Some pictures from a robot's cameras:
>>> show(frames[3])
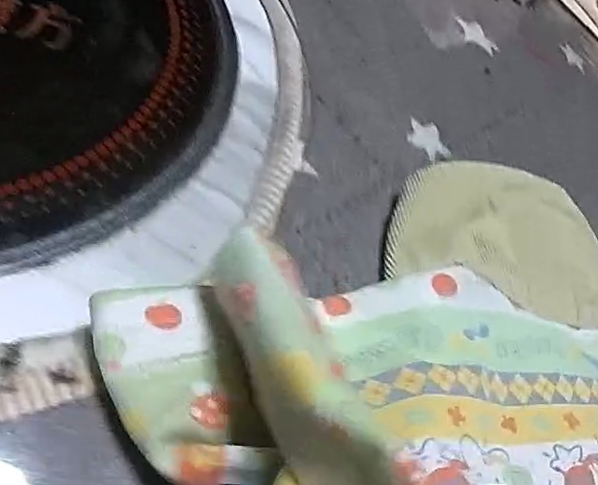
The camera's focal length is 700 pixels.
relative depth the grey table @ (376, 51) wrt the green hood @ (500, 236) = 4.6 cm
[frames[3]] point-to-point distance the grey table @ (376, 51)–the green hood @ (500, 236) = 10.7 cm
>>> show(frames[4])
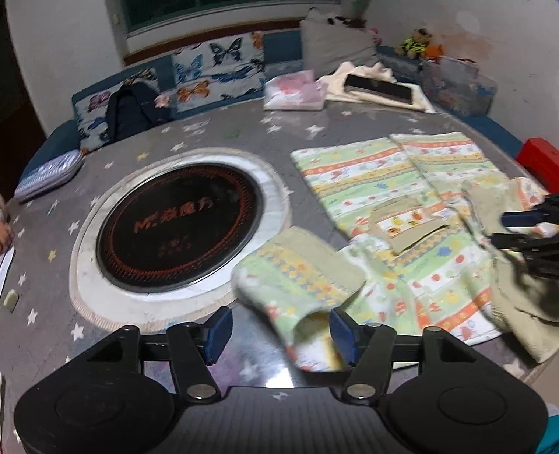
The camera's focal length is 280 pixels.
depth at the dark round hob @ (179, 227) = 31.8 cm
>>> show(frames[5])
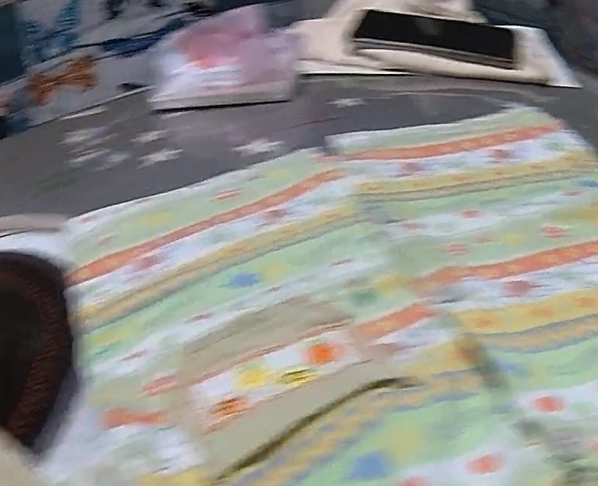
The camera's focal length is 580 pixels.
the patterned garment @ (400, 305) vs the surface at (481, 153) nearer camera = the patterned garment @ (400, 305)
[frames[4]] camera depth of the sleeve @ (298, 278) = 21.3 cm
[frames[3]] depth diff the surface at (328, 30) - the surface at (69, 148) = 9.5 cm
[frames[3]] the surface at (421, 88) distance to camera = 31.3 cm
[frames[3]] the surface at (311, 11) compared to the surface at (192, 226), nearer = the surface at (192, 226)
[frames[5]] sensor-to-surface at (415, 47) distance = 52.0 cm
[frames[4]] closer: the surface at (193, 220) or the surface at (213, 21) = the surface at (193, 220)
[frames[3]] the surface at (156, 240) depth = 20.7 cm
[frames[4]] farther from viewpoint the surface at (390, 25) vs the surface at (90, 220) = the surface at (390, 25)
